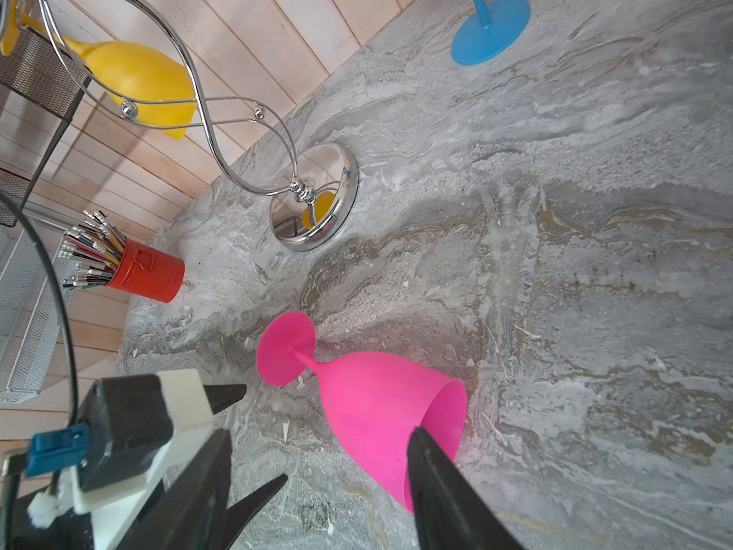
Say how far the surface at (372, 486) is from the surface at (504, 211). Give it in m. Answer in JSON. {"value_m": 0.244}
If you measured from the camera, would the surface at (504, 211) or the surface at (183, 342) be closer? Answer in JSON. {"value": "surface at (504, 211)"}
is the surface at (221, 141) nearer to camera compared to the surface at (391, 120)
Answer in JSON. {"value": false}
Camera-to-surface at (314, 503) range in m? Answer in JSON. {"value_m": 0.285}
Distance between the surface at (183, 342) and the surface at (221, 141) please
Give it in m. Answer in JSON. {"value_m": 0.380}
Where along the depth axis is the surface at (605, 121), counting from the camera in m? Answer in JSON. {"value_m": 0.262}
what is distance of the surface at (372, 486) to the camera
Give it in m. Answer in JSON. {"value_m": 0.265}
Tell me the distance between the surface at (314, 503) and the surface at (391, 120). Give it in m. Answer in JSON. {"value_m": 0.400}
